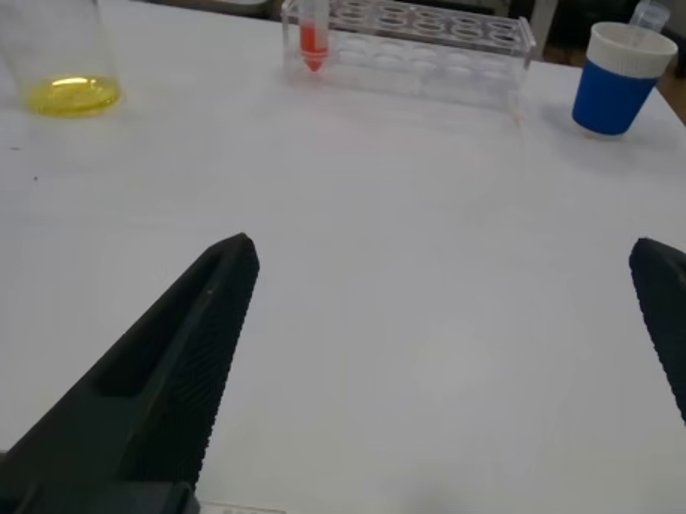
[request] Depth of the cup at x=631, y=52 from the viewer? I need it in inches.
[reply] 16.4 inches, roughly.
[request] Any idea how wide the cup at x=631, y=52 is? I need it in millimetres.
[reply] Looks like 65 millimetres.
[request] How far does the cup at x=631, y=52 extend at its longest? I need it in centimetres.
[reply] Best guess, 10.3 centimetres.
